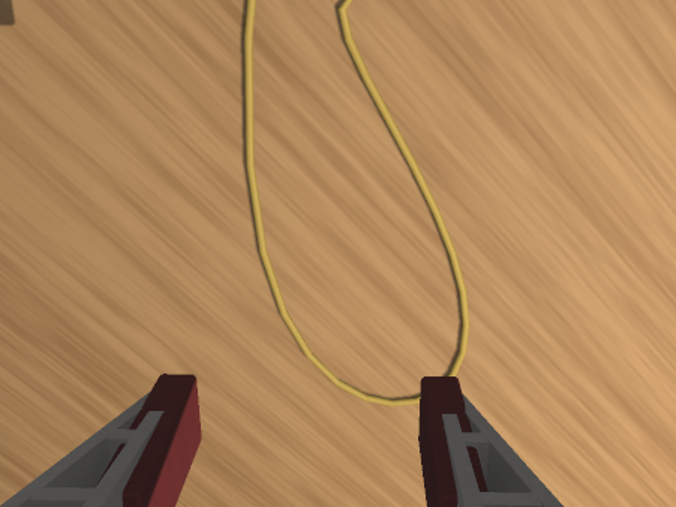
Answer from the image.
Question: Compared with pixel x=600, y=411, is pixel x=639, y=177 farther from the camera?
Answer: Nope

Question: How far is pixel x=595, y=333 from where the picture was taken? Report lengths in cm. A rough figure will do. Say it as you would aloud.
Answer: Thirty-six centimetres

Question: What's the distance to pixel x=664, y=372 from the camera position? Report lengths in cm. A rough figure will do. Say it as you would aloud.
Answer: Thirty-seven centimetres

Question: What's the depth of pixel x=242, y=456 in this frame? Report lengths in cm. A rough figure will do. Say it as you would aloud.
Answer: Thirty-nine centimetres

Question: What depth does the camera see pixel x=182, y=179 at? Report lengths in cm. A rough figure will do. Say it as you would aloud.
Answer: Thirty-three centimetres

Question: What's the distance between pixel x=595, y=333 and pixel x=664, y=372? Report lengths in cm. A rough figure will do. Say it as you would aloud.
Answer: Five centimetres

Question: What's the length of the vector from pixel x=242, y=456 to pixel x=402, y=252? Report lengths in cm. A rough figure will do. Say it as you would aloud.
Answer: Sixteen centimetres

